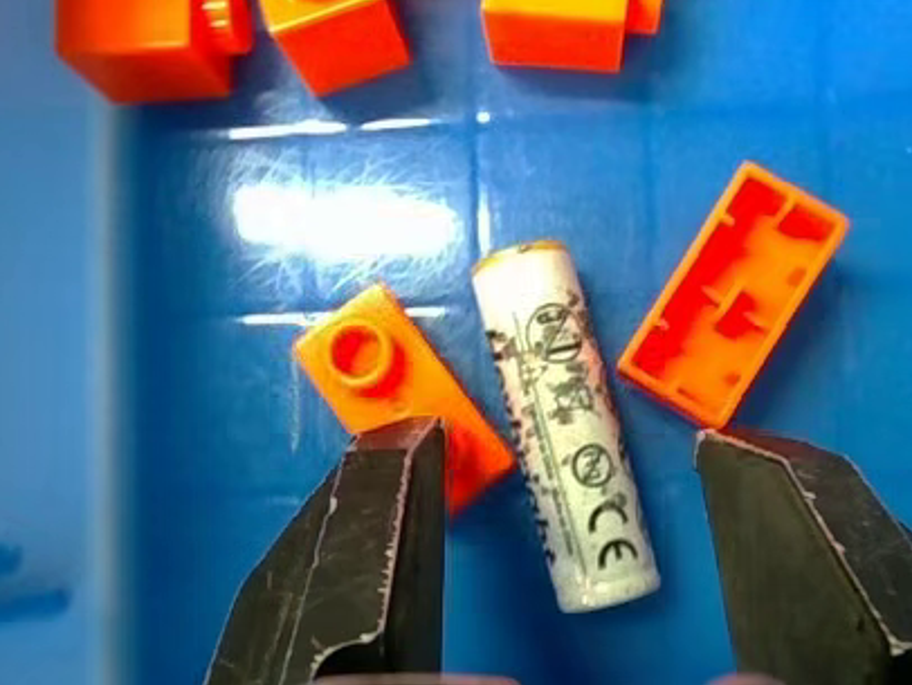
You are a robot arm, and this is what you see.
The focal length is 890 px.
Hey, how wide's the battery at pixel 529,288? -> 0.6 in
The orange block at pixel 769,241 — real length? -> 1.2 in
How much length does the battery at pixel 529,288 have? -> 1.9 in
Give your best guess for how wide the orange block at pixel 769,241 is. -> 0.6 in
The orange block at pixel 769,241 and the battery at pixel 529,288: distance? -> 1.3 in
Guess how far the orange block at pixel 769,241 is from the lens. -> 4.6 in
